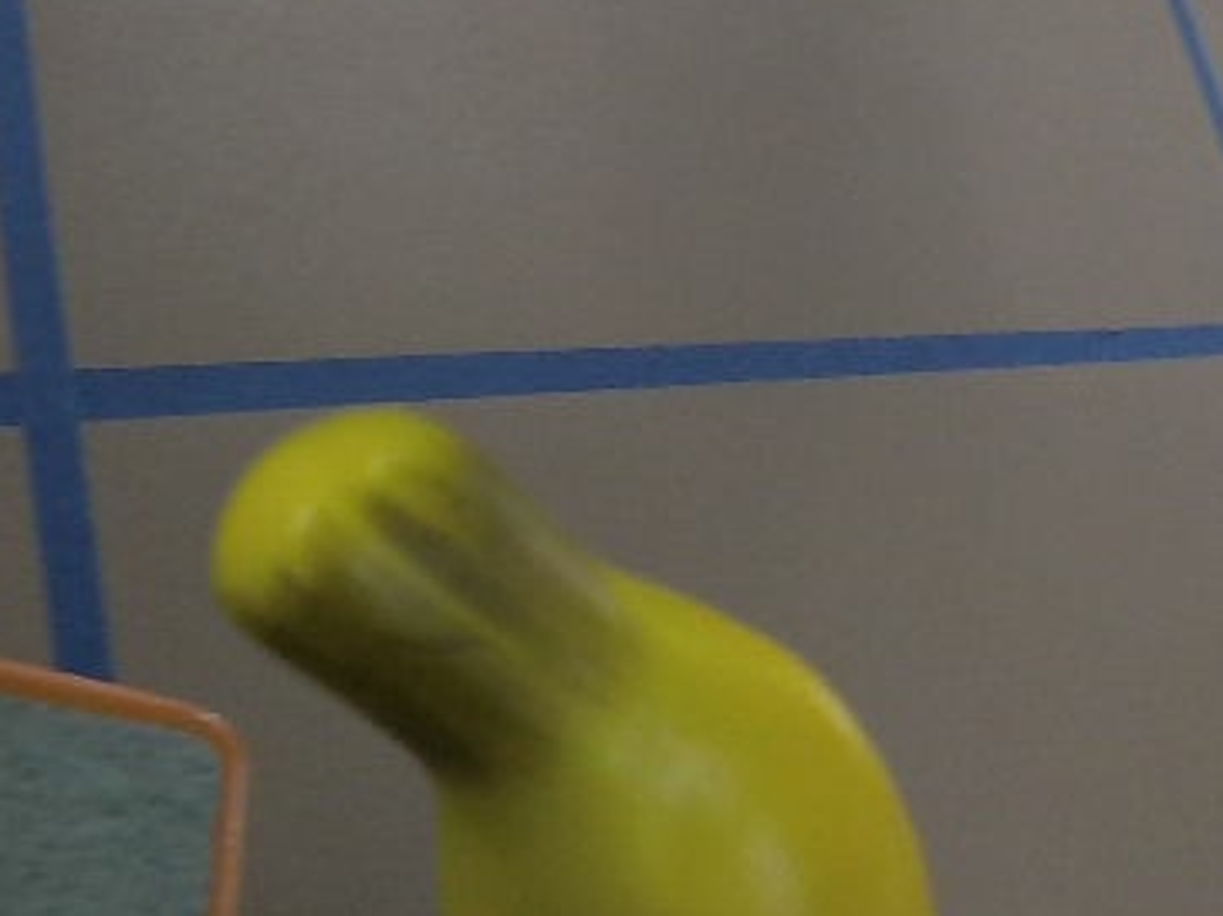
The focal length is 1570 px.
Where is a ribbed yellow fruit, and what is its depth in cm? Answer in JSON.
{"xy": [680, 870], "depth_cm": 13.5}
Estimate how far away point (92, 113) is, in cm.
31.3
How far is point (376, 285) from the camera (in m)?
0.334
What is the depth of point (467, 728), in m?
0.137
